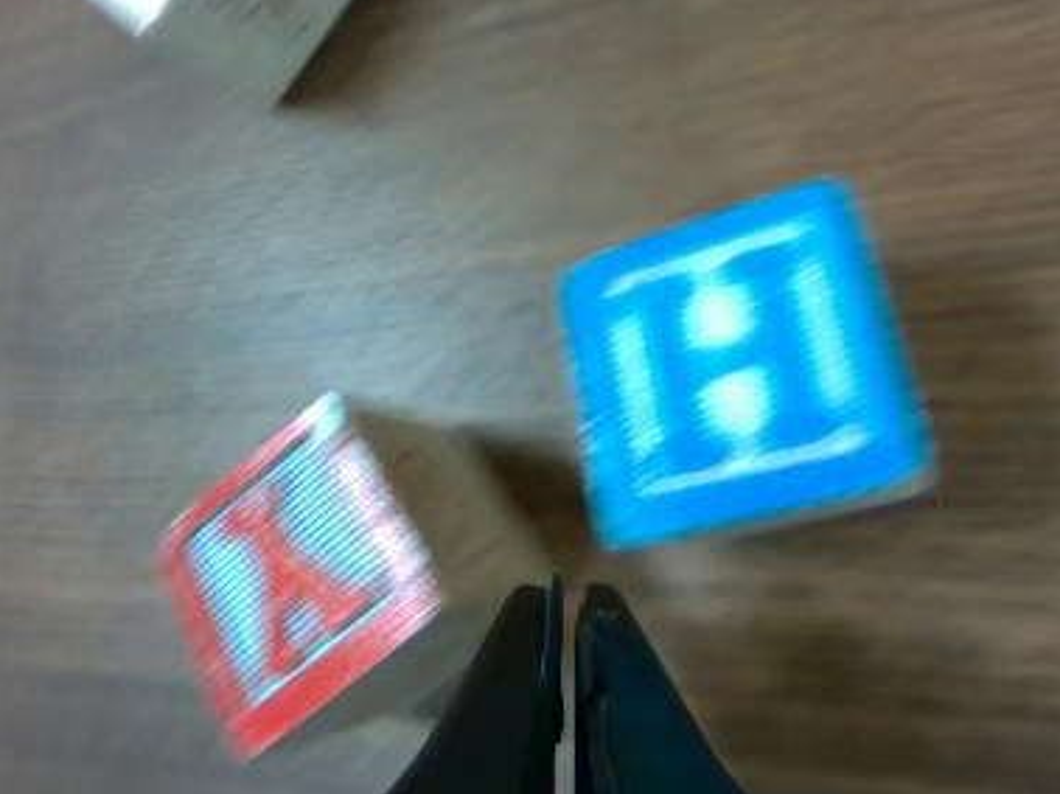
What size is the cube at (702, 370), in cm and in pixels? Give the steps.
True span ≈ 3.2 cm
Edges: (579, 395), (898, 332)
Span in the image = √((898 - 579)² + (395 - 332)²) = 325 px
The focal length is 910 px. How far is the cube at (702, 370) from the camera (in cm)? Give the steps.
Depth = focal length · true span / span in the image = 910 · 3.2 / 325 = 9.0 cm
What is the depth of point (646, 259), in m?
0.094
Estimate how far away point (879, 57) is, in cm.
12.1
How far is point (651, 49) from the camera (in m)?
0.135
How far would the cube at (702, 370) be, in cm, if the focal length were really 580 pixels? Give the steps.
Depth = focal length · true span / span in the image = 580 · 3.2 / 325 = 5.7 cm
